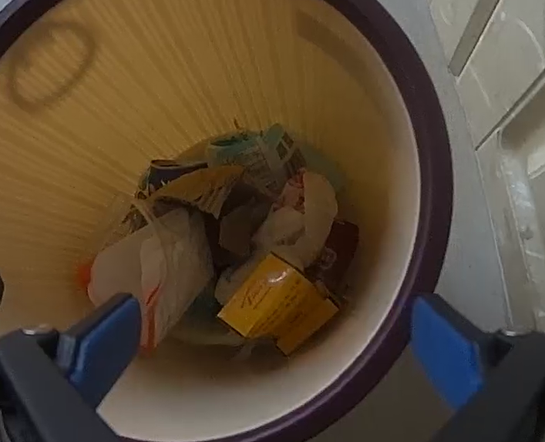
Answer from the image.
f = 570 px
- the spot at pixel 154,430 distance from viewpoint (m): 0.24
- camera range to the spot at pixel 129,286 (m): 0.36
- z offset the spot at pixel 328,148 from the spot at pixel 533,392 (m): 0.34
- the spot at pixel 291,256 depth from viewpoint (m): 0.42
- closer to viewer the spot at pixel 326,239 vs the spot at pixel 62,132: spot at pixel 62,132
- the spot at pixel 291,256–the spot at pixel 326,239 distance (m): 0.03
